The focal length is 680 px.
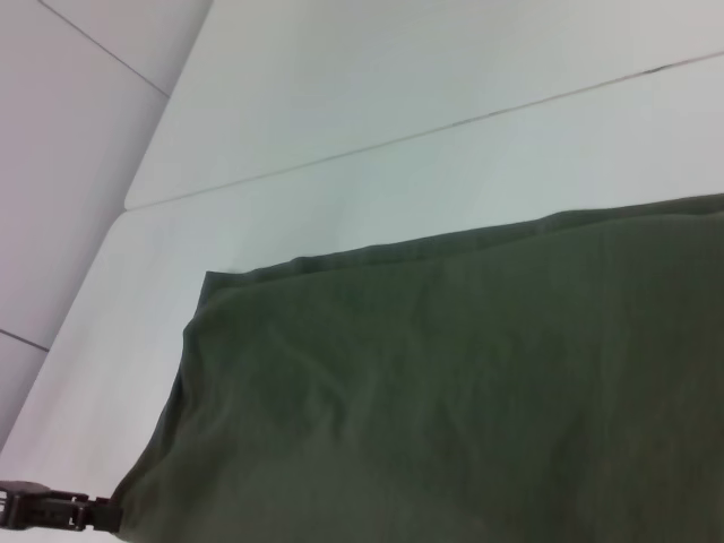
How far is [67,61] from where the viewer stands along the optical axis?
2.999ft

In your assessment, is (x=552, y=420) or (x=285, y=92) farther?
(x=285, y=92)

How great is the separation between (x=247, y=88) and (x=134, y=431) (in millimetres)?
406

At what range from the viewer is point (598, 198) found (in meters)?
0.382

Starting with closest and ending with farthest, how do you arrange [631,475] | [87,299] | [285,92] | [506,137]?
[631,475]
[506,137]
[285,92]
[87,299]

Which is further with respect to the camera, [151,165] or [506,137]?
[151,165]

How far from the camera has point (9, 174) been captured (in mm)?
863

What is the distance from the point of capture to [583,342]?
0.343 m

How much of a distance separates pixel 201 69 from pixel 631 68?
0.668 metres

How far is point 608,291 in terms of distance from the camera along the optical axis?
0.345 meters

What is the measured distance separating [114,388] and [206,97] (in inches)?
15.45

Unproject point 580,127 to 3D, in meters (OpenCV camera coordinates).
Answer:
(0.127, -0.088, 0.415)

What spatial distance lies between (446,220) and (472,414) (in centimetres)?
14.5

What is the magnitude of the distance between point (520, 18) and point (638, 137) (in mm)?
169

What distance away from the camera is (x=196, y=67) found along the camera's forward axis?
3.135ft

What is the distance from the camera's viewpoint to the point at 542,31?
0.480m

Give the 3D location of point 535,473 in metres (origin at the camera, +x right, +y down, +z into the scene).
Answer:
(0.079, 0.094, 0.327)

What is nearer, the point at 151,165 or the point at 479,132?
the point at 479,132

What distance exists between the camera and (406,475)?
1.232 feet

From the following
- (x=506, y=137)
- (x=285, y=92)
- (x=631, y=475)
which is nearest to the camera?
(x=631, y=475)

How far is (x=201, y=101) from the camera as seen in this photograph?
880mm

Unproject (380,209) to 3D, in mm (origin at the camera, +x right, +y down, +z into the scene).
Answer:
(8, -48, 514)

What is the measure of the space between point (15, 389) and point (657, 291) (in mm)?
800
